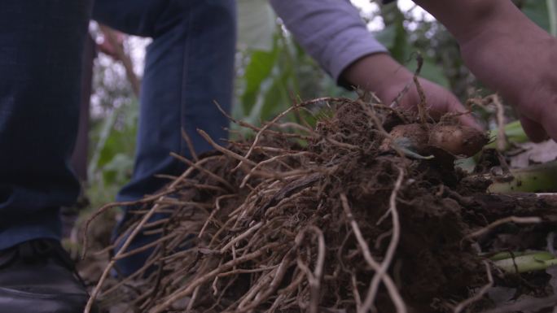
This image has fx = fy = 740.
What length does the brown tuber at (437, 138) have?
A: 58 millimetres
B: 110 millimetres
B
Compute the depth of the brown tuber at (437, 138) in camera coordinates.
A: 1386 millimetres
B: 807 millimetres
B
